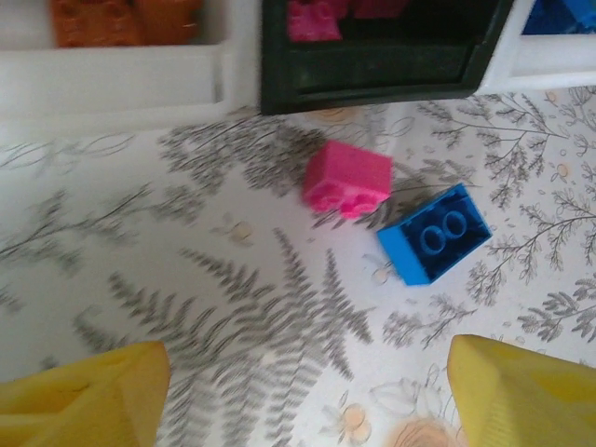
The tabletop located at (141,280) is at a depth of 150mm.
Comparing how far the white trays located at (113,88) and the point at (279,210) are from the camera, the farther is the point at (279,210).
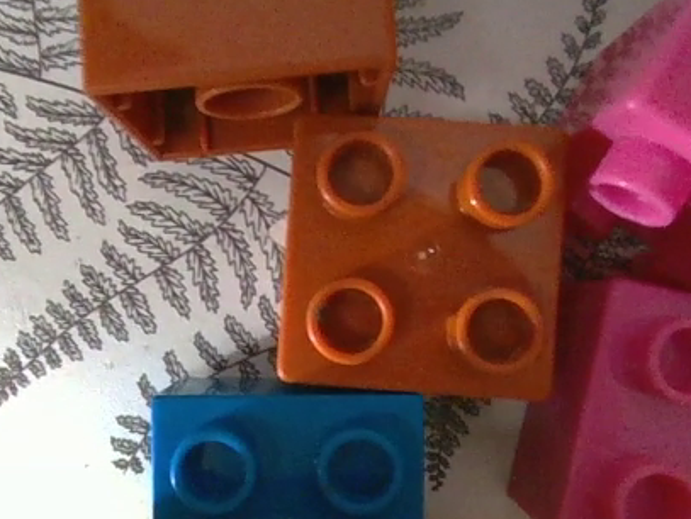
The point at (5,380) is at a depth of 93mm.
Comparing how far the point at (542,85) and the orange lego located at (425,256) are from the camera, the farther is the point at (542,85).
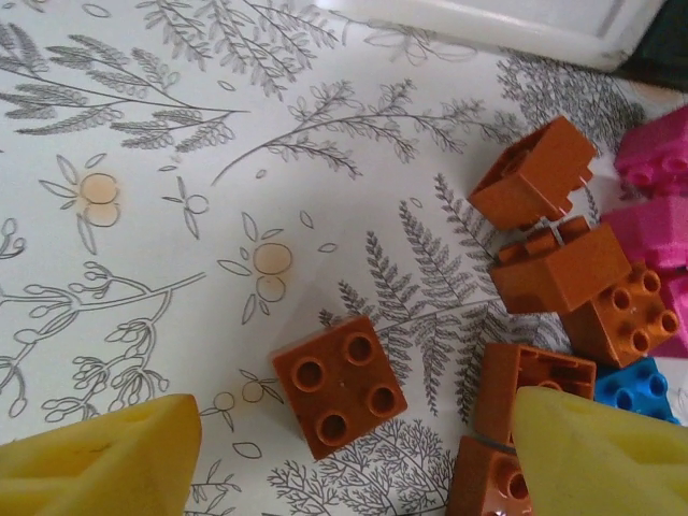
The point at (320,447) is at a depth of 121mm.
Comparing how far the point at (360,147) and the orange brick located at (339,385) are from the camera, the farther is the point at (360,147).
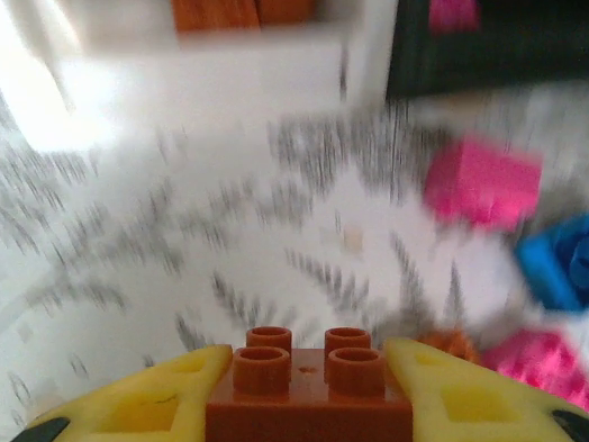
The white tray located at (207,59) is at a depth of 135mm.
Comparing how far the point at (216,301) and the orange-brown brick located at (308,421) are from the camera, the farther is the point at (216,301).
